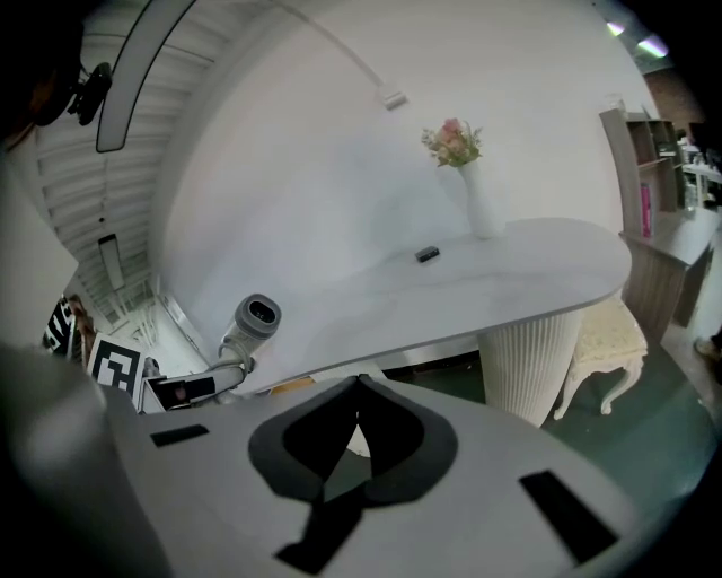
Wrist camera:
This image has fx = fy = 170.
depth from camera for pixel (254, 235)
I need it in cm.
84.1
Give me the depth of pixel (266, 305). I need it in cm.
23.4
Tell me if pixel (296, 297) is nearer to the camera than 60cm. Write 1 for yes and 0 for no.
0
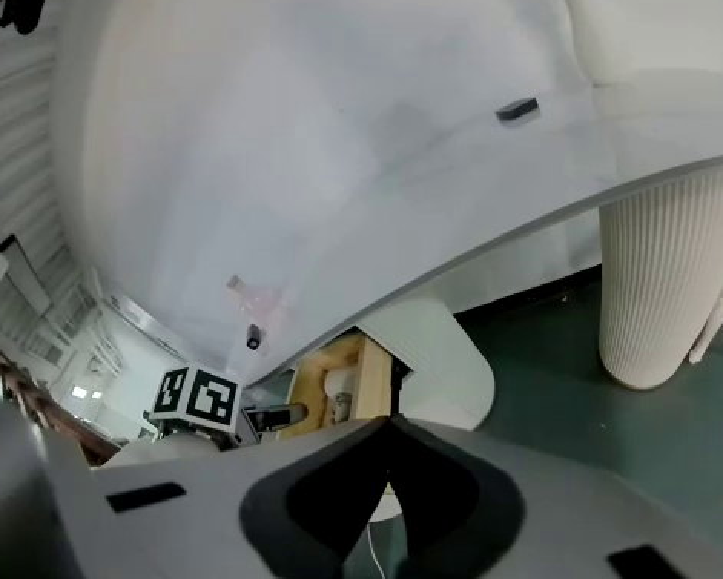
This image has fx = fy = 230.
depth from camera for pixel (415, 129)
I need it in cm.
54.1
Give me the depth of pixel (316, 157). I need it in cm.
65.7
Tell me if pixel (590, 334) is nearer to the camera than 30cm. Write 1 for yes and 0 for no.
0
